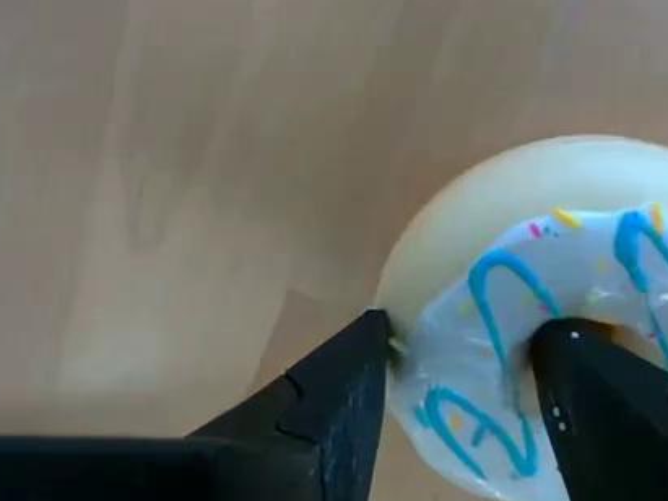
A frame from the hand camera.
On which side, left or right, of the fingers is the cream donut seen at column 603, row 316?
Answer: Right for the cream donut seen at column 603, row 316.
